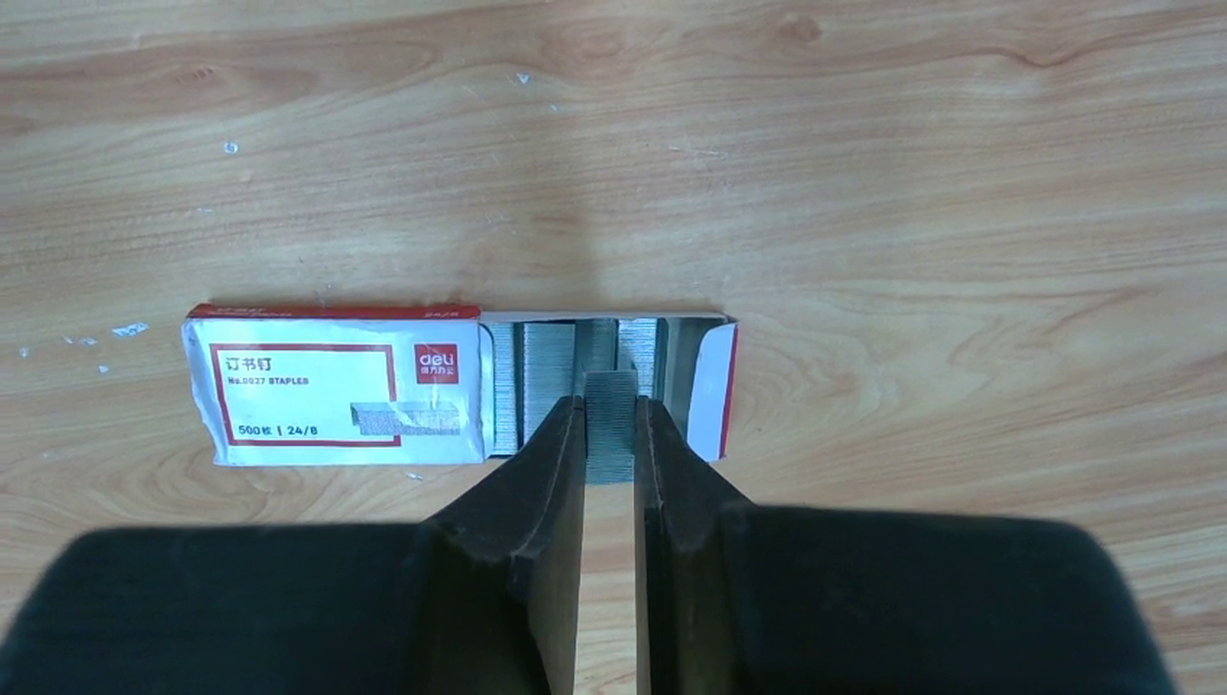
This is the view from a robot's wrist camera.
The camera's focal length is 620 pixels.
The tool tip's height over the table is 17 millimeters.
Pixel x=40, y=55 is 0 millimeters above the table.
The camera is 153 millimeters above the table.
